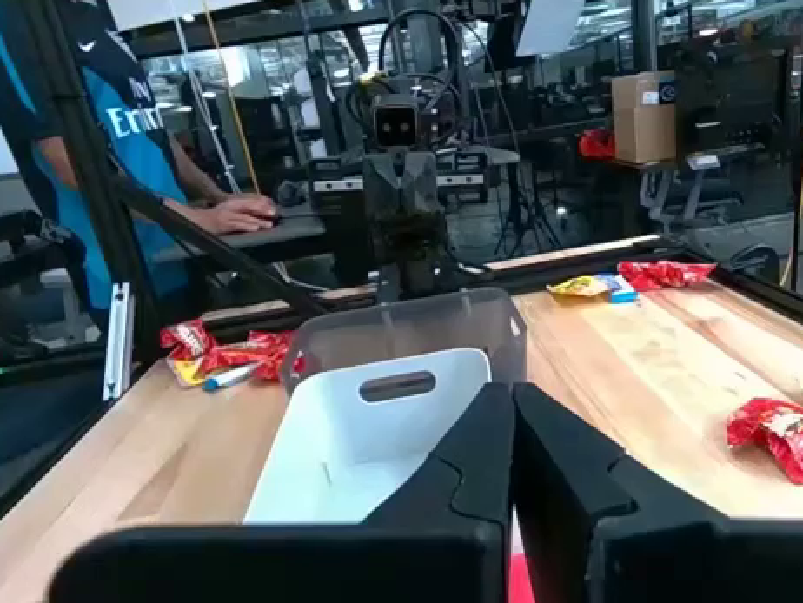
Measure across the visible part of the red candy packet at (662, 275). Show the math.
Physical size ≈ 10.4 cm
Edge pixels: (625, 277), (710, 273)
Apparent size = √((710 - 625)² + (277 - 273)²) = 85 px
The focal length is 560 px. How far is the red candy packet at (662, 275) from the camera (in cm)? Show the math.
Depth = focal length × physical size / apparent size = 560 × 10.4 / 85 = 68.5 cm
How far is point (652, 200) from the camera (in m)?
3.352
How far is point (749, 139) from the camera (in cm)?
232.5
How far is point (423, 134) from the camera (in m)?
0.586
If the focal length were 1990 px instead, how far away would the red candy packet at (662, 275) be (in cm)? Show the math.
Depth = focal length × physical size / apparent size = 1990 × 10.4 / 85 = 243.5 cm
